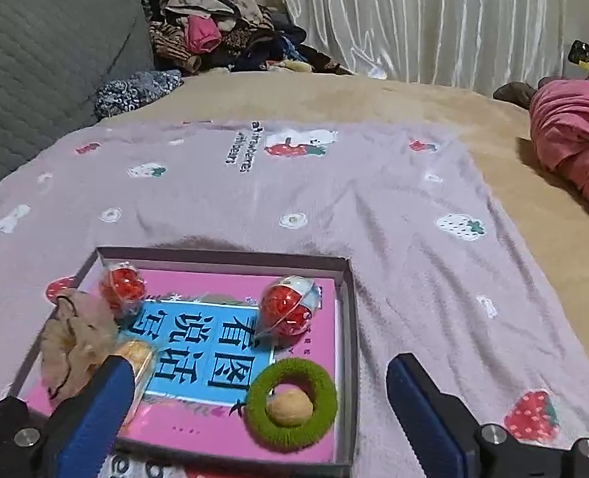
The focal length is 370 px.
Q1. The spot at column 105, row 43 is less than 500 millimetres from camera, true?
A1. No

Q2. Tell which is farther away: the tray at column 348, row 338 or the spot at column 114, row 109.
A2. The spot at column 114, row 109

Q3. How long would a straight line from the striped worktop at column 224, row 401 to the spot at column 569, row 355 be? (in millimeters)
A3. Can't see any striped worktop

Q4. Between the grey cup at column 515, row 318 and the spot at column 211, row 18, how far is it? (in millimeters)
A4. Not visible

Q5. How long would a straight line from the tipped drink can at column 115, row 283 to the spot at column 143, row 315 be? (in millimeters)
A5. Can't see any tipped drink can

